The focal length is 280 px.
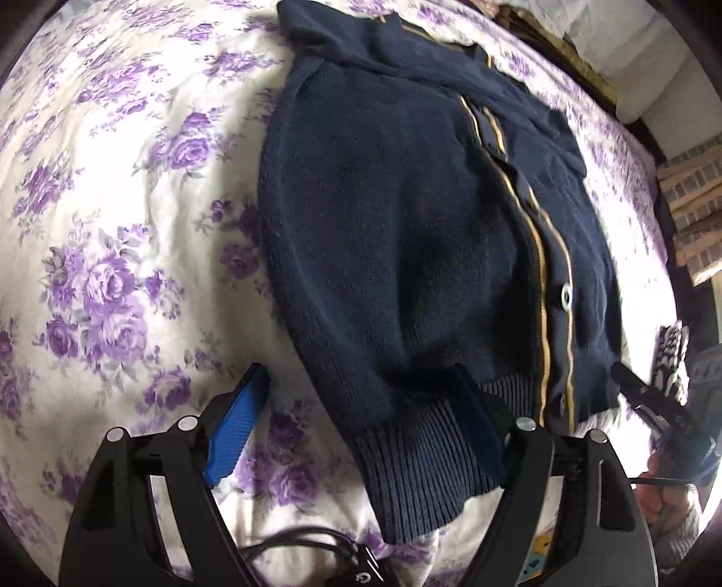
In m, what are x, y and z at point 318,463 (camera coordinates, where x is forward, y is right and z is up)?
(0.097, -0.016, -0.068)

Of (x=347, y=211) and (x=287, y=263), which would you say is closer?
(x=287, y=263)

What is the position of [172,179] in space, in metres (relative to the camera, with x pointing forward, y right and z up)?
(0.103, -0.089, 0.056)

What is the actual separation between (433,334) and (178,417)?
0.368 feet

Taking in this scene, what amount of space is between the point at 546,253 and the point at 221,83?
22.7 cm

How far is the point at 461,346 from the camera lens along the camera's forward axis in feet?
0.378

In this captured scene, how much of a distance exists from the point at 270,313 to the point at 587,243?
0.258 m

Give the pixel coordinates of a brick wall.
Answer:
(695, 199)

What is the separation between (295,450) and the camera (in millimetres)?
96

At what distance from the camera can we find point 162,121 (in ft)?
0.347

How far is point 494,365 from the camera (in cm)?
11.9

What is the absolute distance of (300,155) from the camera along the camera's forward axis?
4.59 inches

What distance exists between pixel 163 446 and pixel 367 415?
2.55 inches

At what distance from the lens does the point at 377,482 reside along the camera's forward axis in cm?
7.9

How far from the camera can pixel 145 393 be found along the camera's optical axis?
3.34 inches

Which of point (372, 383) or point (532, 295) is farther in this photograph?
point (532, 295)

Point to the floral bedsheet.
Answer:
(113, 203)

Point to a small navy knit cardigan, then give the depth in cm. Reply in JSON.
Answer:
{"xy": [429, 217], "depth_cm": 12.7}

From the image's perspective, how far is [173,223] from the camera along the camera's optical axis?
0.101 metres
